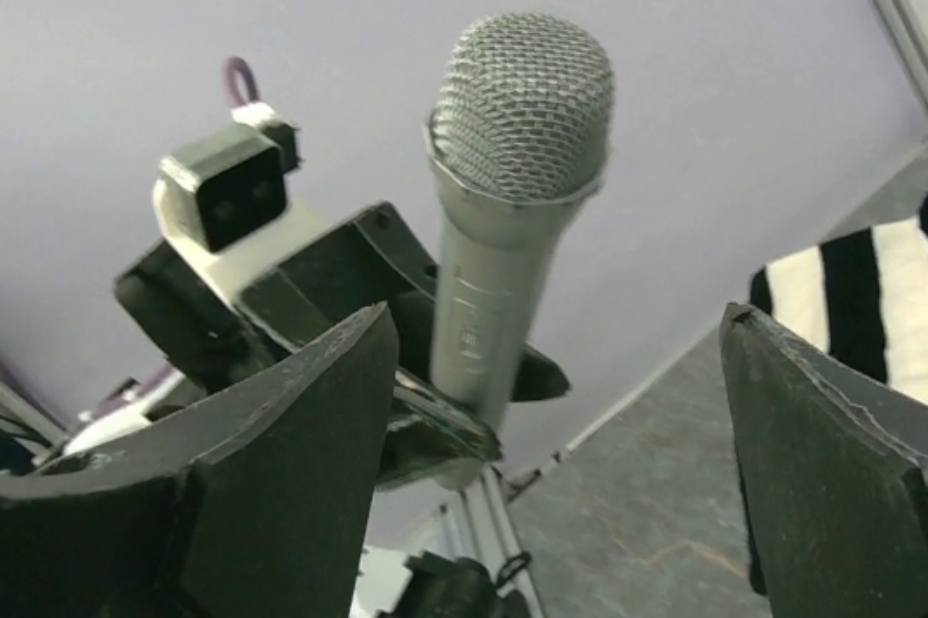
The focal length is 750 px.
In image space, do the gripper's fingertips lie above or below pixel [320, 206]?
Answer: The gripper's fingertips appear below pixel [320, 206] in the photo.
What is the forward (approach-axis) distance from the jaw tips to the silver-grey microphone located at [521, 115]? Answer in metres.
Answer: About 0.051 m along the axis.
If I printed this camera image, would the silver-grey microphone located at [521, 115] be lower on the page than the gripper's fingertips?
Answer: No.
